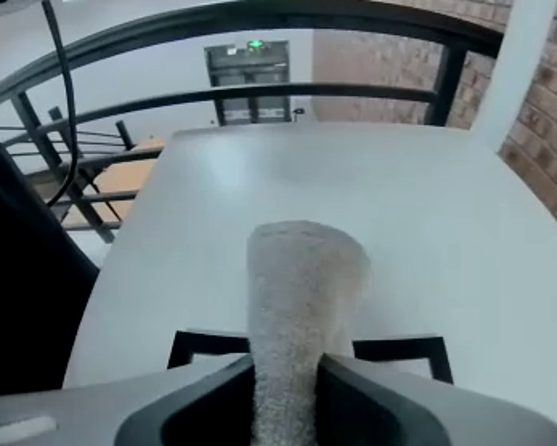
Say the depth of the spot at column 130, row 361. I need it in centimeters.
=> ~15.4 cm.
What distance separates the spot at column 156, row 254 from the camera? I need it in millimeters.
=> ~227 mm.
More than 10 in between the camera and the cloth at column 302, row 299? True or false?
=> False.
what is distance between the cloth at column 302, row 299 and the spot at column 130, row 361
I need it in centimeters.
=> ~15.2 cm.
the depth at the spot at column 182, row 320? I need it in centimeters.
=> ~17.8 cm.
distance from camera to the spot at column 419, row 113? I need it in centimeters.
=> ~99.8 cm.
